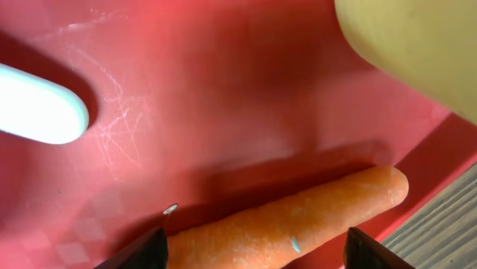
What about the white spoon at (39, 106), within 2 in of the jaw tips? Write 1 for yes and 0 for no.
0
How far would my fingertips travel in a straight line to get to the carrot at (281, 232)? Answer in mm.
approx 11 mm
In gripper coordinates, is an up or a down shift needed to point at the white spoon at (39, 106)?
up
